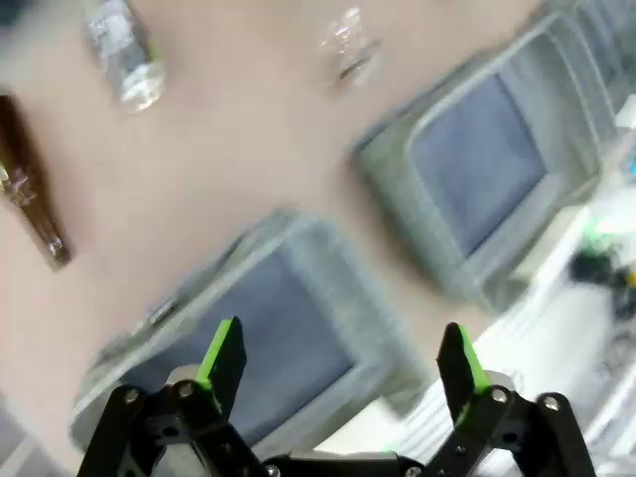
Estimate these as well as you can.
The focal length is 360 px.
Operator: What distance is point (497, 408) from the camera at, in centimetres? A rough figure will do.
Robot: Roughly 9 cm
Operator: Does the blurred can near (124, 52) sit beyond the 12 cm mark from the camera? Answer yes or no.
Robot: Yes
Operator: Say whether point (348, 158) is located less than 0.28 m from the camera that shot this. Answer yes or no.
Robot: No
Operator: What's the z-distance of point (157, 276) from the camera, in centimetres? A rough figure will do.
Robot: Roughly 34 cm
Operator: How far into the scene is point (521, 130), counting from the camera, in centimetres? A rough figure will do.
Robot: Roughly 43 cm
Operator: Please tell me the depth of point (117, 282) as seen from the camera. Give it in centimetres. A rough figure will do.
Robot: Roughly 33 cm
